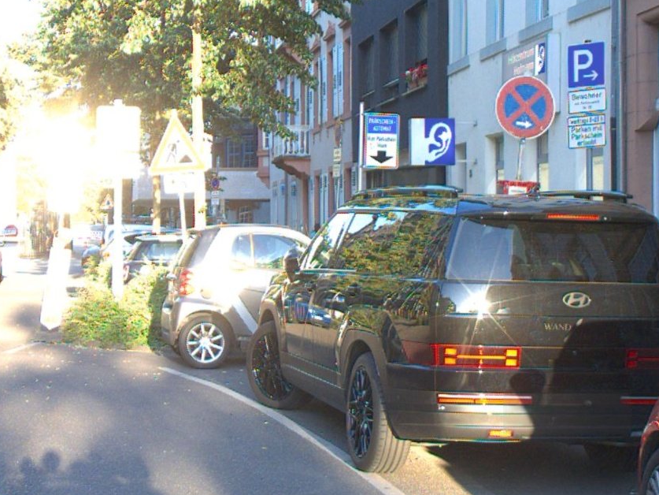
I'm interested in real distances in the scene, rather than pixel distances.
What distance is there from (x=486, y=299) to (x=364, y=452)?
4.77ft

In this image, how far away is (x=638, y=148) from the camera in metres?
16.4

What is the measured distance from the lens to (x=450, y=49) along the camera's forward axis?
81.4 ft

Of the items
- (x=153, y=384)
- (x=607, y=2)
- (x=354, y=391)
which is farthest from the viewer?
(x=607, y=2)

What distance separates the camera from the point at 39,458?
325 inches

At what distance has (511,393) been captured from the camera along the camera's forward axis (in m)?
7.31

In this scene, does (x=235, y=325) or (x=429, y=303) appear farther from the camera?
(x=235, y=325)

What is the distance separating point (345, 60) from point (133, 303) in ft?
61.9

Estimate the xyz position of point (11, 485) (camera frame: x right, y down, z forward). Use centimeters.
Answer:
(-188, 134, 740)

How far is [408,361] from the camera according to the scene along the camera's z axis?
7.57 metres

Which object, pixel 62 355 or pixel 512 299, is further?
pixel 62 355

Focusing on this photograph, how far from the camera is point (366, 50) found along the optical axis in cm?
3242

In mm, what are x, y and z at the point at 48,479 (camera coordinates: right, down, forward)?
(-1703, 1343, 7612)

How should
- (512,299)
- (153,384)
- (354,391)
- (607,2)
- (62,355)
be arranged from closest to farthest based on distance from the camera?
(512,299) → (354,391) → (153,384) → (62,355) → (607,2)

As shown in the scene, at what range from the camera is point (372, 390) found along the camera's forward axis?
8.02 metres

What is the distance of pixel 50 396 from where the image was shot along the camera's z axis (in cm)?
1110

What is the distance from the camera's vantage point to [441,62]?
24.9 meters

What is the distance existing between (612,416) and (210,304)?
286 inches

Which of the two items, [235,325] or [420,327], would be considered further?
[235,325]

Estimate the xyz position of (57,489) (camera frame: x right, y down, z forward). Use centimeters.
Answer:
(-158, 133, 729)

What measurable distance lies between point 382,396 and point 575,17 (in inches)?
458

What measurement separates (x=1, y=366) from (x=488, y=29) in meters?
12.0

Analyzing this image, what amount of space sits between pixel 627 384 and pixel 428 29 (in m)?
18.5
